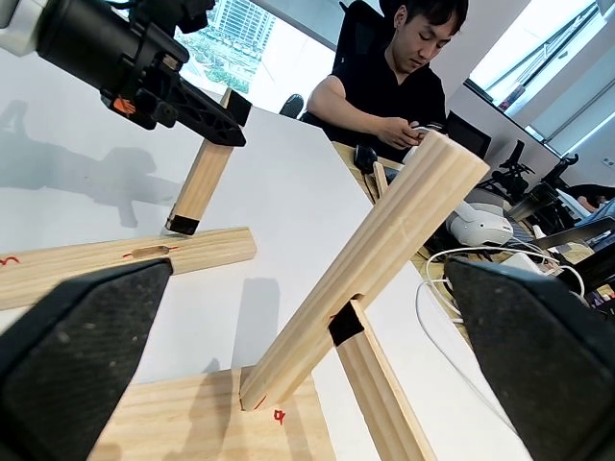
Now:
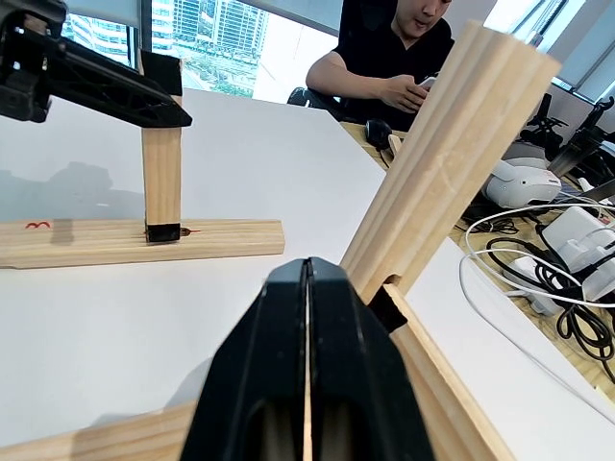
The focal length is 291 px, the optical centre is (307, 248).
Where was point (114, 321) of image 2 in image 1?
hidden
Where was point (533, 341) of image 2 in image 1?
[468, 363]
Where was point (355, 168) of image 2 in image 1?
[339, 188]
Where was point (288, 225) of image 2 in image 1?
[273, 233]
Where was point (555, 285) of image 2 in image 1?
hidden
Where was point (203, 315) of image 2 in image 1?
[189, 306]
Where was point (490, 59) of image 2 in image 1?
[441, 161]
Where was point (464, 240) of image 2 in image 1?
[425, 268]
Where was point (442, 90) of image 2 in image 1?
[408, 173]
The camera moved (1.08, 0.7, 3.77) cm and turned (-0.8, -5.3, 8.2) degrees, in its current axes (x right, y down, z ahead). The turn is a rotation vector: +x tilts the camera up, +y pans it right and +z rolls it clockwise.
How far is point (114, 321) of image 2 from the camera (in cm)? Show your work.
Same point in image 1: hidden, so can't triangulate
Depth by eye ≈ 21.3 cm
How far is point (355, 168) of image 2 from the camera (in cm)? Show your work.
Same point in image 1: (339, 188)
Lens distortion: small
Corrected for the turn = (339, 188) rotated by (0.8, 5.3, -8.2) degrees = (357, 177)
Disparity in y = 177 − 168 = 9 px, too small to triangulate
Depth by eye ≈ 51.3 cm
